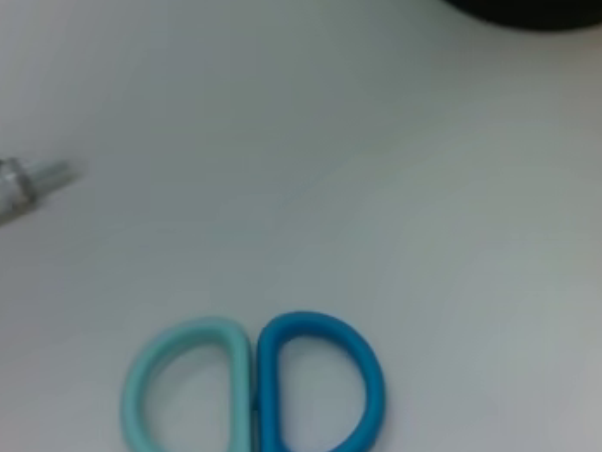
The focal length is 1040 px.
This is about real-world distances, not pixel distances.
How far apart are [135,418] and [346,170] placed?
7.3cm

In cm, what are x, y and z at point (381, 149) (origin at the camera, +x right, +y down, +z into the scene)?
(1.9, -1.8, 24.7)

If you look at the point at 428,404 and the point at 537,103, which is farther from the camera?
the point at 537,103

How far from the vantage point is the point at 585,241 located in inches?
9.27

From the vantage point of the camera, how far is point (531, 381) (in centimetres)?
22.2

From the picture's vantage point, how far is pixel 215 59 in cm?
25.8

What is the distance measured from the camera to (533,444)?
21.7 cm

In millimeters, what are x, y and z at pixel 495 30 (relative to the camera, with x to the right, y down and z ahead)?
(49, -49, 260)

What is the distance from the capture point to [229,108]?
0.25 metres

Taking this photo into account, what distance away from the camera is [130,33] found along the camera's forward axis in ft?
0.86

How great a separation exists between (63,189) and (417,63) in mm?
89

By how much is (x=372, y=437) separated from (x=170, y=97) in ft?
0.31

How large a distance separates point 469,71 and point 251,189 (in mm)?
62

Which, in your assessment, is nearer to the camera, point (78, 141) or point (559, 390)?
point (559, 390)

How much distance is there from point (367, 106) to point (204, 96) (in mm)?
39

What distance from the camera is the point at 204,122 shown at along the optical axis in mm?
251

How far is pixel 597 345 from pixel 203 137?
0.10 meters

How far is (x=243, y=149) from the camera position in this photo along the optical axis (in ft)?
0.81

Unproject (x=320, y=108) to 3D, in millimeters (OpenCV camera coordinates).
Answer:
(5, -28, 251)

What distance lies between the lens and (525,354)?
0.23m

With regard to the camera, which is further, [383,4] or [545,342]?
[383,4]
